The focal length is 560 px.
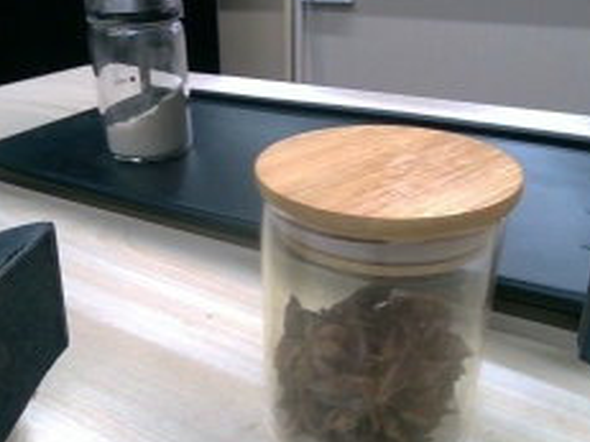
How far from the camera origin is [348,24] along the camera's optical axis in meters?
1.717

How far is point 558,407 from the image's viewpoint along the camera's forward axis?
0.184 meters

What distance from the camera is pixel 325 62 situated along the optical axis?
181.1cm

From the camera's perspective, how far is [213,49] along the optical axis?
167.7cm

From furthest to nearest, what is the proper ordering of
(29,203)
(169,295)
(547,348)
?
(29,203) > (169,295) > (547,348)

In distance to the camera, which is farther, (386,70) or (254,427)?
(386,70)

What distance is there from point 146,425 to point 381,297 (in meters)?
0.095

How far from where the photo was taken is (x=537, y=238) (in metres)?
0.262

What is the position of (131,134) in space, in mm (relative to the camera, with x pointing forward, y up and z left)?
(344, 55, 103)

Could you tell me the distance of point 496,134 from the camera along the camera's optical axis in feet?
1.272

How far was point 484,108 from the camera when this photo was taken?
1.645ft

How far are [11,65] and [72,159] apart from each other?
104.6cm

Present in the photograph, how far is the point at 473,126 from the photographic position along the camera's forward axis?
1.299ft

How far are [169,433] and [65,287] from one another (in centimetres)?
10.3

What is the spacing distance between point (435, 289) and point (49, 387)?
13.8 cm

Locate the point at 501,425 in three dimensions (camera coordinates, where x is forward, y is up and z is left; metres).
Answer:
(0.178, -0.064, -0.064)

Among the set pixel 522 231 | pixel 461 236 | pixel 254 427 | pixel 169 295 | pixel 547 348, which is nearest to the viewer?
pixel 461 236

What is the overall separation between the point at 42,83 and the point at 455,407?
59.7 cm

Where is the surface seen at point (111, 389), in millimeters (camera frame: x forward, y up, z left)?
(190, -58, 63)

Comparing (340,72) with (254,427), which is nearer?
(254,427)

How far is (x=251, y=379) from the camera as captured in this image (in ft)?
0.638

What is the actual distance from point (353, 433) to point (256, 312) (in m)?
0.088

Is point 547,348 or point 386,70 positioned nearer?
point 547,348
